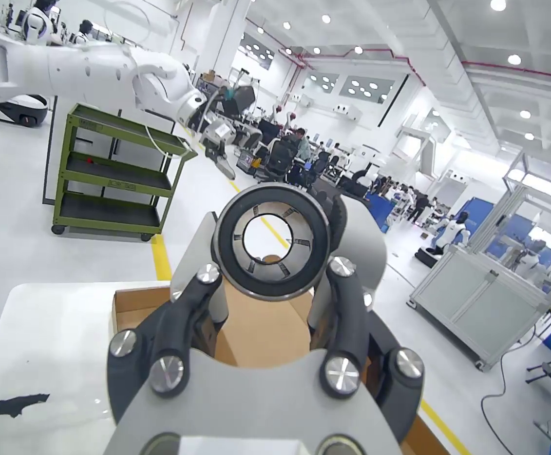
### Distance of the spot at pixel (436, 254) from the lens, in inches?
148.6

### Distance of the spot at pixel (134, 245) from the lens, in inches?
59.3

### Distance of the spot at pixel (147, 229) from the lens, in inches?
60.5

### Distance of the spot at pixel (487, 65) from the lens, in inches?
152.8

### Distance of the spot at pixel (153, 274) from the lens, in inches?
54.6

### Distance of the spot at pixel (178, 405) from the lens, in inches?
2.1

